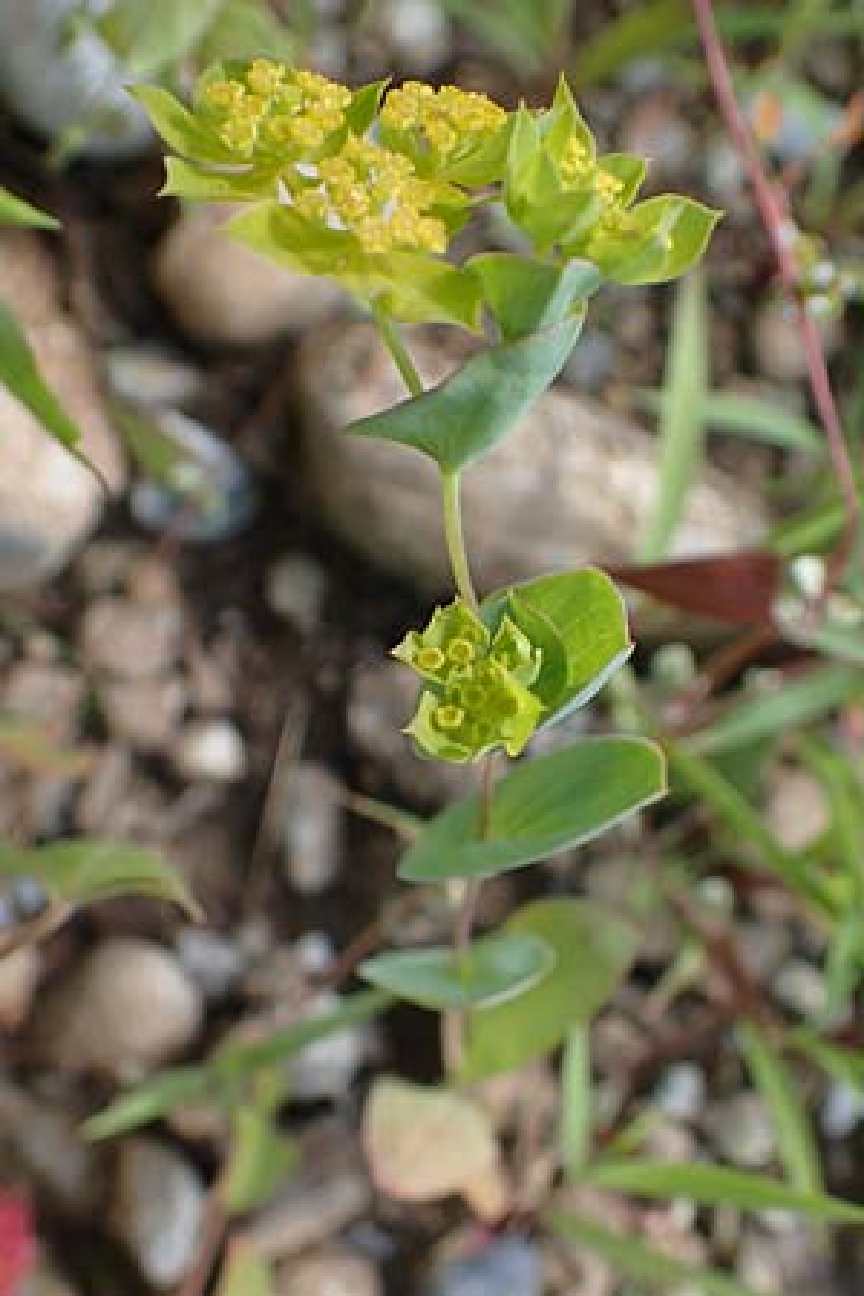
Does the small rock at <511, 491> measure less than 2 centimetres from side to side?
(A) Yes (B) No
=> B
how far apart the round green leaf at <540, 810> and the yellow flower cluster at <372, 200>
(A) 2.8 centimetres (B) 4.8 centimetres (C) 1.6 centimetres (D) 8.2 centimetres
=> D
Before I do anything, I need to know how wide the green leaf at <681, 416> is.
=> 0.6 centimetres.
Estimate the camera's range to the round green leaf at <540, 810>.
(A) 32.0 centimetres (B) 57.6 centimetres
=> A
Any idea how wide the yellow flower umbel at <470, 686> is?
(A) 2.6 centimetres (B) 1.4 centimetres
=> B
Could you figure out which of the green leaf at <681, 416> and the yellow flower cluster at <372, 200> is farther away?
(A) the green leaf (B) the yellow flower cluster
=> A
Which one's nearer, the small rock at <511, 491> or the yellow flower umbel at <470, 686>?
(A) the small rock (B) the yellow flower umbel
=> B
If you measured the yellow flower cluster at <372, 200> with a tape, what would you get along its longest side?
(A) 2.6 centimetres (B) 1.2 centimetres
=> B
